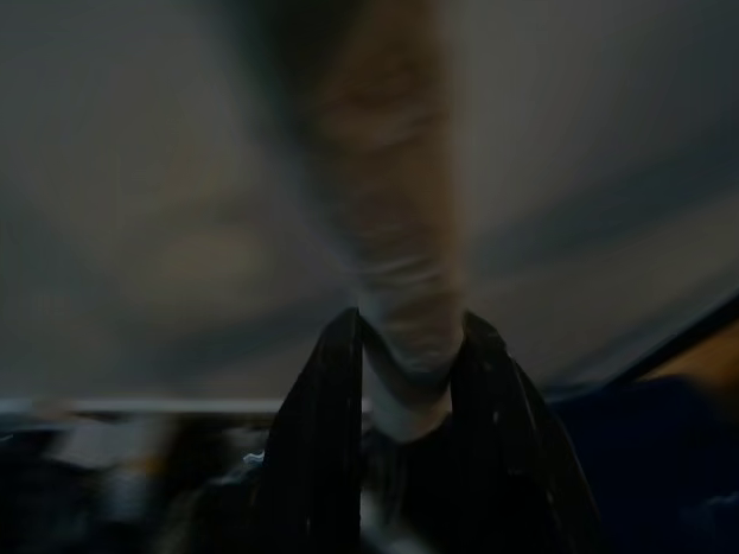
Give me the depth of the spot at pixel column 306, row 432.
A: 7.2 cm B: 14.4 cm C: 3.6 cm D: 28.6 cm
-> A
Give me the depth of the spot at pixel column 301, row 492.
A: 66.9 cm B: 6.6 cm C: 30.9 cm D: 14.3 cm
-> B
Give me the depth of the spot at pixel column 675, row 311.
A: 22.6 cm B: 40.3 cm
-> B
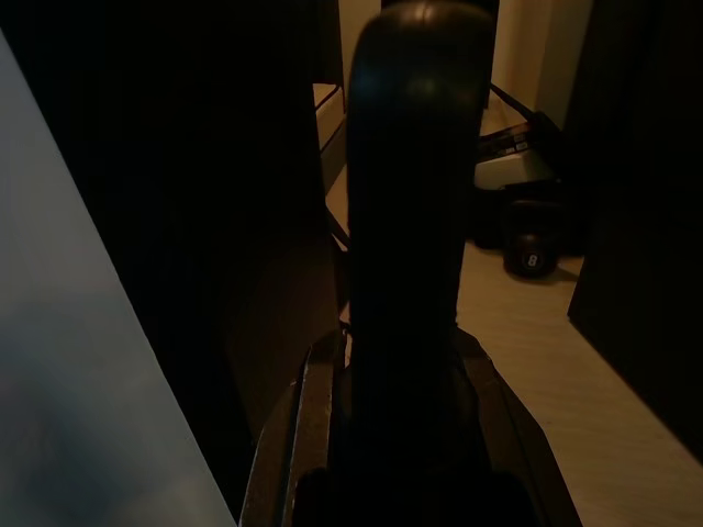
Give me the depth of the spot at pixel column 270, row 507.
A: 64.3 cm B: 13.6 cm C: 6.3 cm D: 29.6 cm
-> C
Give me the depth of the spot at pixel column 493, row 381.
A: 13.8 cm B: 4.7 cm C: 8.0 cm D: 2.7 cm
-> C
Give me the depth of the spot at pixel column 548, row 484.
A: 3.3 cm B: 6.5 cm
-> B
